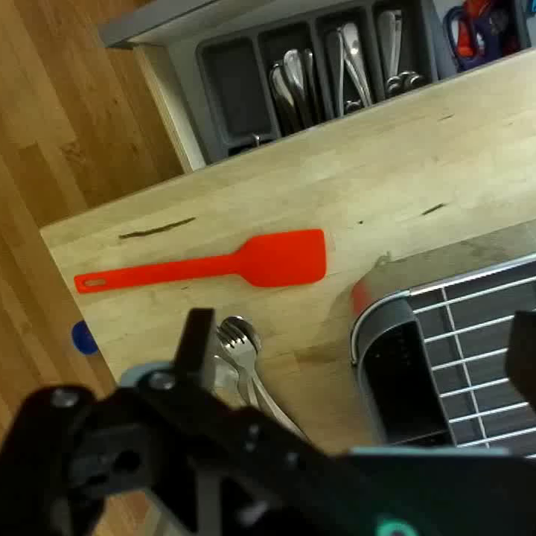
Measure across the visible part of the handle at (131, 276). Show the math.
Actual size ≈ 17.0 cm
Edges: (75, 284), (234, 263)
Size in the image = √((234 − 75)² + (284 − 263)²) = 160 px
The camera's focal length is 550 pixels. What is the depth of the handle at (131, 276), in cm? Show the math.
Distance = focal length × actual size ÷ size in the image = 550 × 17.0 ÷ 160 = 58.4 cm
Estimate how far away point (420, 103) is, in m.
0.474
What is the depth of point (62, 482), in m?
0.087
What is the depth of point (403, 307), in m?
0.395
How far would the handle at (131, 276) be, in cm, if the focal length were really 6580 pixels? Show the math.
Distance = focal length × actual size ÷ size in the image = 6580 × 17.0 ÷ 160 = 699.1 cm
